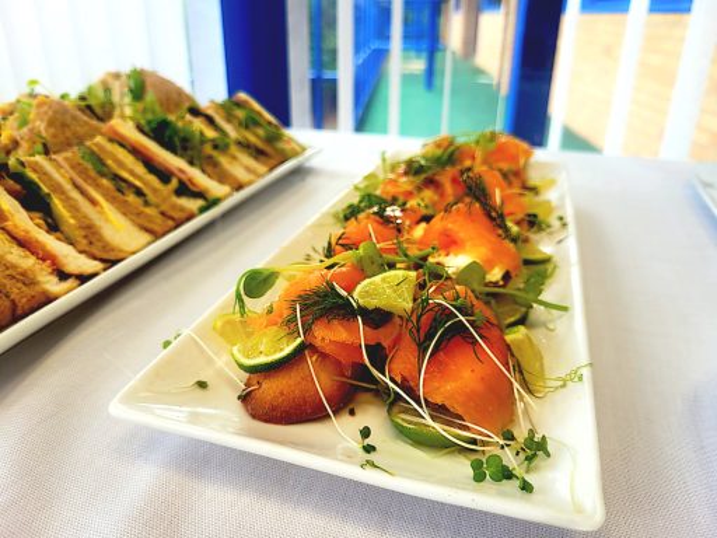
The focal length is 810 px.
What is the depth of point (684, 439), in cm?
38.6
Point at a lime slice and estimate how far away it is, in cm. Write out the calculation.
Location: (422, 428)
Edge pixels: (388, 414), (474, 442)
Size in the image = √((474 − 388)² + (442 − 414)²) = 90 px
Actual size ≈ 4.0 cm
Distance from the camera = focal length × actual size ÷ size in the image = 810 × 4.0 ÷ 90 = 36.0 cm
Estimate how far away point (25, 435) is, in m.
0.392
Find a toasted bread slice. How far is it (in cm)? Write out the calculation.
Location: (86, 213)
Edge pixels: (23, 160), (133, 252)
Size in the image = √((133 − 23)² + (252 − 160)²) = 143 px
Actual size ≈ 10.2 cm
Distance from the camera = focal length × actual size ÷ size in the image = 810 × 10.2 ÷ 143 = 57.8 cm
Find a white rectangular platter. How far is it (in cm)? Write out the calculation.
Location: (395, 453)
Edge pixels: (122, 394), (593, 415)
Size in the image = √((593 − 122)² + (415 − 394)²) = 471 px
Actual size ≈ 21.0 cm
Distance from the camera = focal length × actual size ÷ size in the image = 810 × 21.0 ÷ 471 = 36.1 cm
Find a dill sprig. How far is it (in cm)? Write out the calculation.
Location: (440, 322)
Edge pixels: (409, 334), (479, 311)
Size in the image = √((479 − 409)² + (334 − 311)²) = 74 px
Actual size ≈ 3.4 cm
Distance from the camera = focal length × actual size ÷ size in the image = 810 × 3.4 ÷ 74 = 37.2 cm
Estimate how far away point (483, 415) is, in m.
0.352
